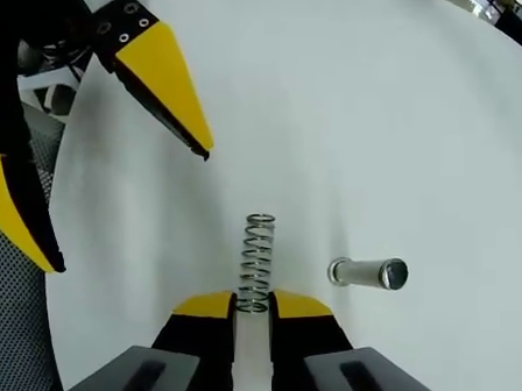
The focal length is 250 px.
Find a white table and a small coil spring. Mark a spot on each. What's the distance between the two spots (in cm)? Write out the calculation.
White table: at (409, 120), depth ≈ 15.5 cm
Small coil spring: at (258, 253), depth ≈ 12.3 cm
Offset across the image ≈ 14.8 cm
Depth offset = 15.5 - 12.3 = 3.2 cm
Total distance = √(offset across the image² + depth offset²) = √(14.8² + 3.2²) = 15.1 cm
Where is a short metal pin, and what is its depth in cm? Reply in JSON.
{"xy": [368, 272], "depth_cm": 8.2}
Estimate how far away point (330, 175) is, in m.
0.143
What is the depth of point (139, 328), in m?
0.118
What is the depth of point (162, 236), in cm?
13.5
